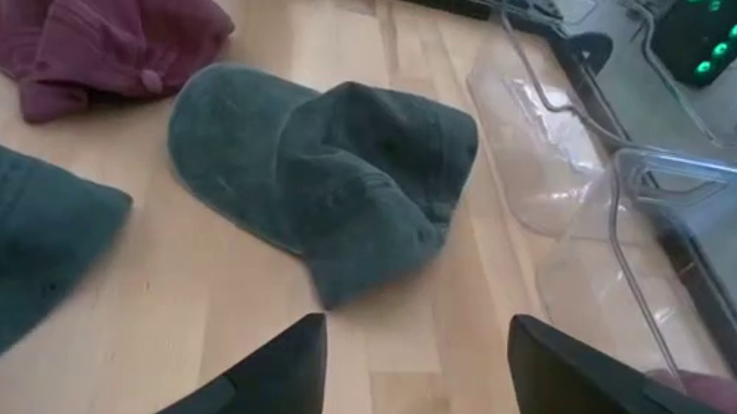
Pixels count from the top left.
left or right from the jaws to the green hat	Left
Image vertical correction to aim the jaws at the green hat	Up
